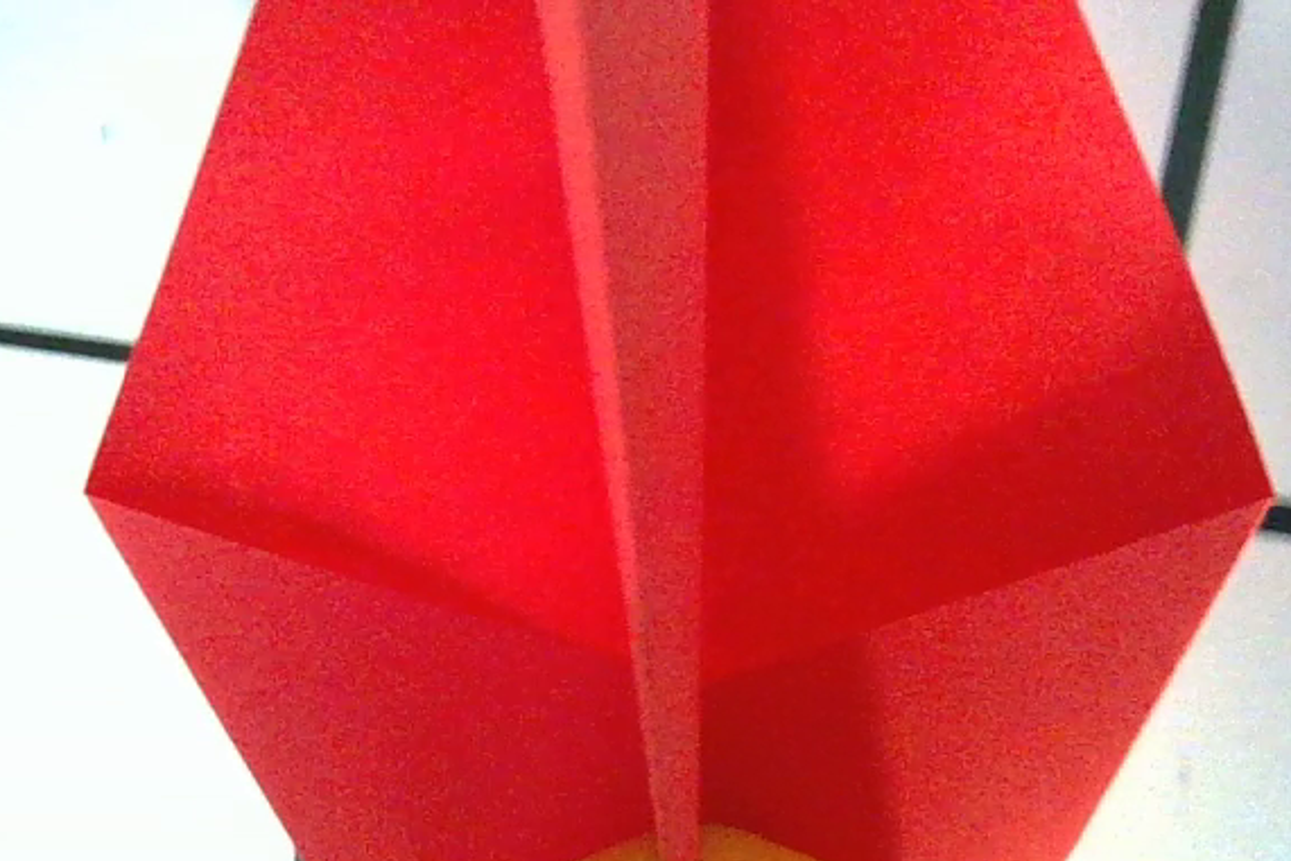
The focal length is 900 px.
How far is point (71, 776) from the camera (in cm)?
14.6
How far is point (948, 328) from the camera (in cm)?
6.5
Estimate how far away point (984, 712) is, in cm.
7.1
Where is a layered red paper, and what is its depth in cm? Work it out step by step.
Location: (806, 462)
Endpoints: (91, 484), (1267, 484)
Span in the image = 1267 - 91 = 1176 px
Real span ≈ 8.6 cm
Depth = focal length · real span / span in the image = 900 · 8.6 / 1176 = 6.6 cm
